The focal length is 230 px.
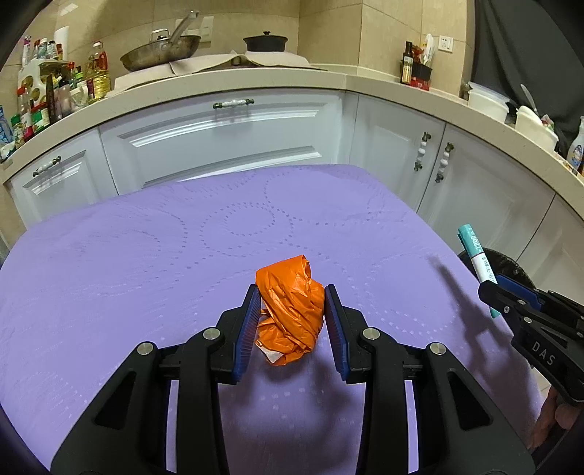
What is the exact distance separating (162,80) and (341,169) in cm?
49.4

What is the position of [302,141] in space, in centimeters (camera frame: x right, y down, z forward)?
(3.0, -33.3, 74.2)

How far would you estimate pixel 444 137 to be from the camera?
0.448m

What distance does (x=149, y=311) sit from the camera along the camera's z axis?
0.156 meters

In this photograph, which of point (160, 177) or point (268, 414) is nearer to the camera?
point (268, 414)

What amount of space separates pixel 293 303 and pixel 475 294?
21.2cm

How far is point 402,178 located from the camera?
623 mm

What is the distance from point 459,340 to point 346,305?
0.111 m

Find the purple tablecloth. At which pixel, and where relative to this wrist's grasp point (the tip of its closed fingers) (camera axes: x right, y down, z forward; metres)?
(146, 263), offset (-0.151, -0.007, 0.065)

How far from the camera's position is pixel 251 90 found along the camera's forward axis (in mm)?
538

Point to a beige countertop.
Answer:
(256, 80)

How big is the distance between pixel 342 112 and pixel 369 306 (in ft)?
2.543

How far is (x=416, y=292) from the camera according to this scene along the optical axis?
0.597 ft

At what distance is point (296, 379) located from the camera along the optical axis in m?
0.130

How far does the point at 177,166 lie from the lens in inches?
22.55

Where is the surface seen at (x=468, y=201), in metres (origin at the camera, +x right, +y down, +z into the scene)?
(0.454, -0.091, 0.452)

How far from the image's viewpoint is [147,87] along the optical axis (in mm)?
378

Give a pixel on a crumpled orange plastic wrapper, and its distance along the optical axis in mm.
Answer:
(289,308), 105 mm

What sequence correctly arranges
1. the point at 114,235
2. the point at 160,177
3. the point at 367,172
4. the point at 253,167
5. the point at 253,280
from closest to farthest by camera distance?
the point at 253,280 < the point at 114,235 < the point at 367,172 < the point at 160,177 < the point at 253,167

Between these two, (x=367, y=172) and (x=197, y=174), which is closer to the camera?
(x=367, y=172)
